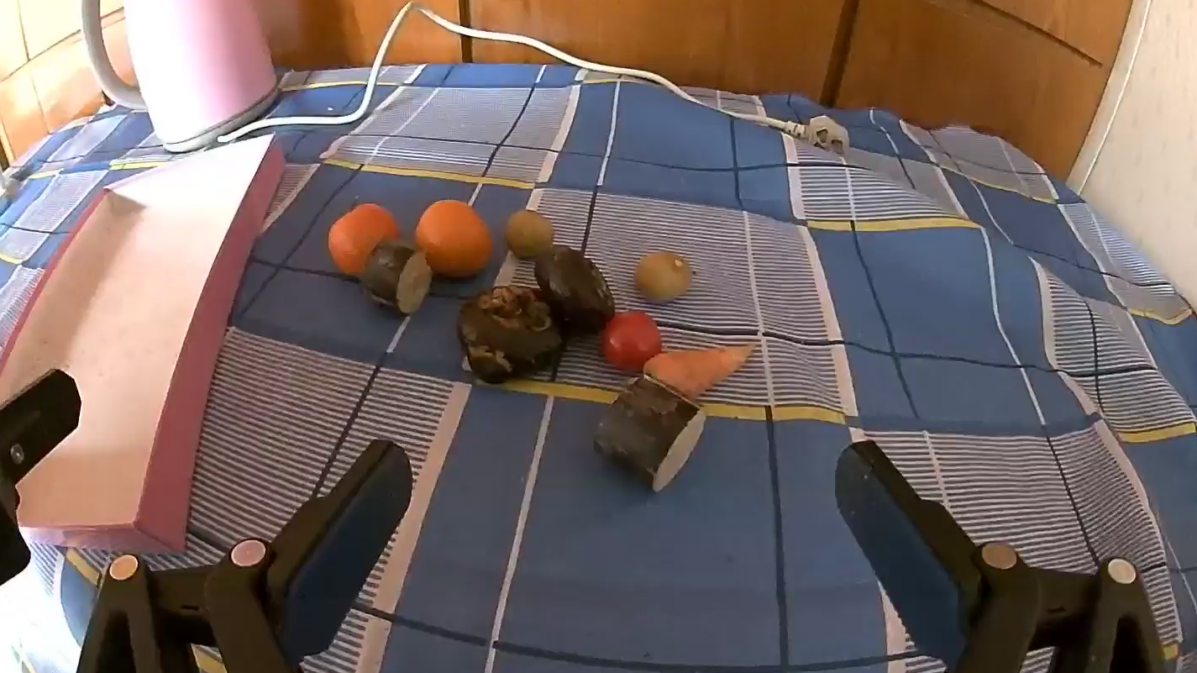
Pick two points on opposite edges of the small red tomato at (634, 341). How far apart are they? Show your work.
Actual size ~ 2.5 cm
Edges: (601, 341), (660, 341)
Size in pixels = 660 - 601 = 59 px
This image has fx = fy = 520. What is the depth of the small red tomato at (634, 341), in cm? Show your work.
Depth = focal length * actual size / size in pixels = 520 * 2.5 / 59 = 22.0 cm
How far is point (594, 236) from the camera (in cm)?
29.7
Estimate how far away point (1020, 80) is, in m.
0.432
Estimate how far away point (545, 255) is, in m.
0.228
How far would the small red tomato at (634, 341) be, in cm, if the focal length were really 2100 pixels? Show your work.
Depth = focal length * actual size / size in pixels = 2100 * 2.5 / 59 = 89.0 cm
